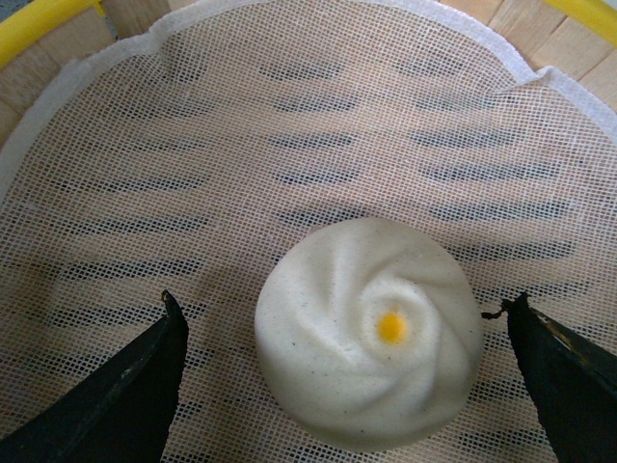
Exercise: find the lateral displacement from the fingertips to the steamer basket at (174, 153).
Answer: 5.1 centimeters to the left.
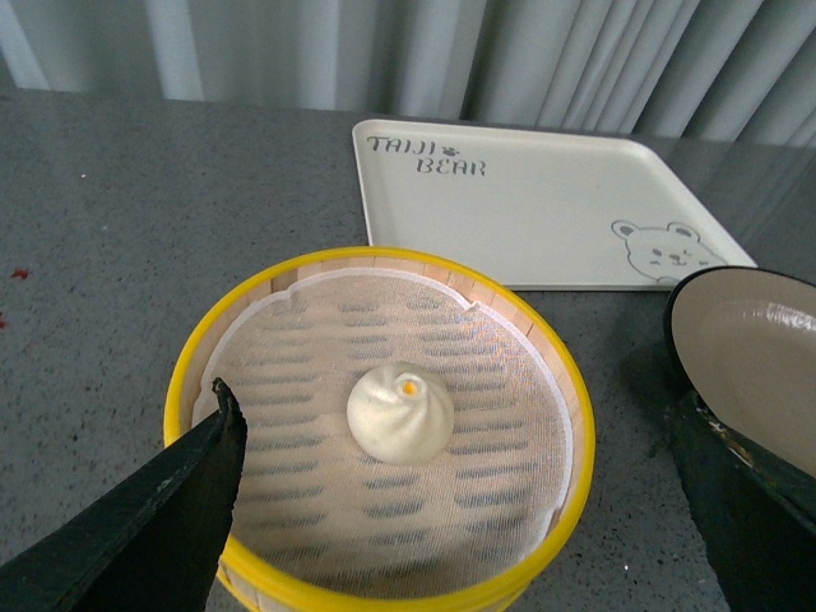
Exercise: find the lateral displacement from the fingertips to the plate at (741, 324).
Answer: 26.5 centimeters to the right.
